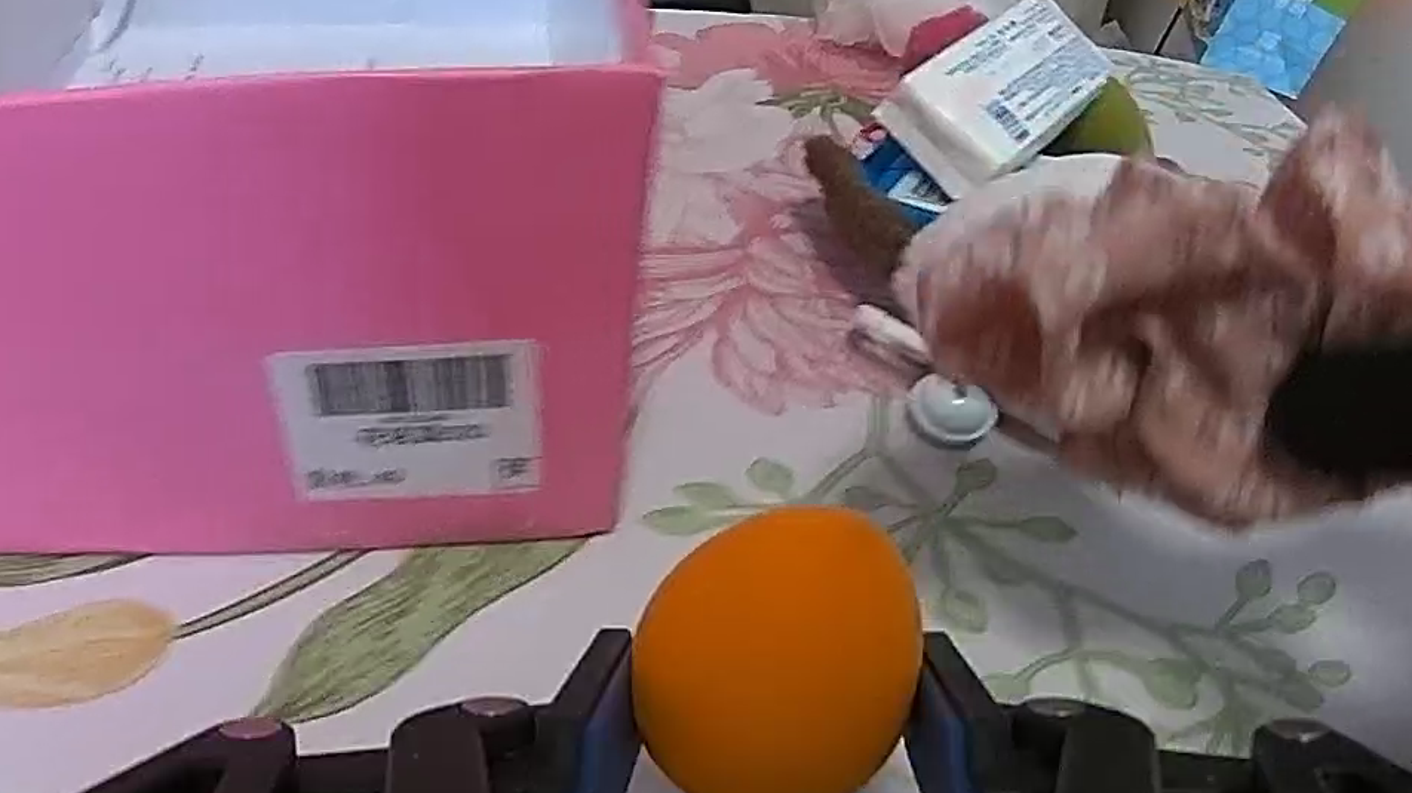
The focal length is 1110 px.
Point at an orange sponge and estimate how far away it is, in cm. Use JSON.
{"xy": [776, 655], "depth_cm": 13.0}
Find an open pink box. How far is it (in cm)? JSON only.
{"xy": [157, 283], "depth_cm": 16.9}
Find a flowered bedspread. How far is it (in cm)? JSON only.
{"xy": [1122, 639], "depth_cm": 23.4}
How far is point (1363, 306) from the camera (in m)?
0.14
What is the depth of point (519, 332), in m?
0.19
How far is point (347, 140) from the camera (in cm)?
16.1
